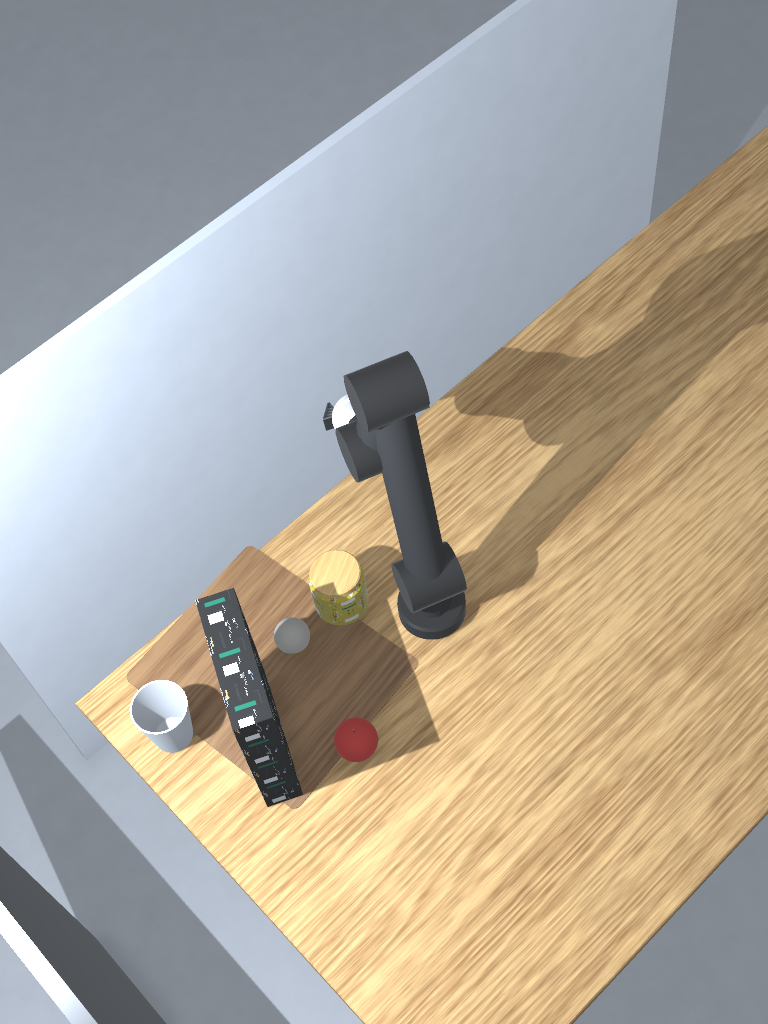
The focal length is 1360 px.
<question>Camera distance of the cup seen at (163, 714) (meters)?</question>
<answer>2.09</answer>
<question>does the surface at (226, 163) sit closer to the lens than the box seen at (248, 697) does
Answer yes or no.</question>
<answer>no</answer>
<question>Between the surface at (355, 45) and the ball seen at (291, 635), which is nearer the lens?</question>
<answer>ball seen at (291, 635)</answer>
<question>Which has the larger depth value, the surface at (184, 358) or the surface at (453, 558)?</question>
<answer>surface at (184, 358)</answer>
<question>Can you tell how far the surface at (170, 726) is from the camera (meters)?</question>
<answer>2.09</answer>
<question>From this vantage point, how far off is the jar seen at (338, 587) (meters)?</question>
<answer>2.08</answer>
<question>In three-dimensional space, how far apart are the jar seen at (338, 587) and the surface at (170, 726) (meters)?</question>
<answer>0.34</answer>
